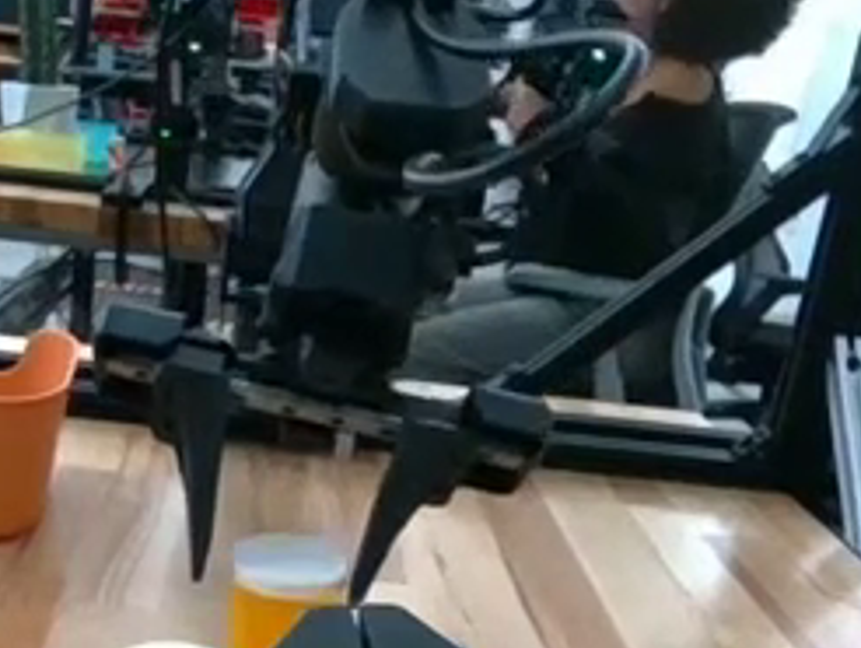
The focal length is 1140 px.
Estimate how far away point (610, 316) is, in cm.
72.5
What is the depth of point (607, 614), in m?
0.560
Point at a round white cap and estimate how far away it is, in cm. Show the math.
Position in the image: (281, 562)
Edges: (232, 563), (348, 563)
Size in pixels = 348 - 232 = 116 px
Real size ≈ 4.4 cm
Depth = focal length * real size / size in pixels = 1140 * 4.4 / 116 = 43.2 cm
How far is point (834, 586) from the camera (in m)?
0.622
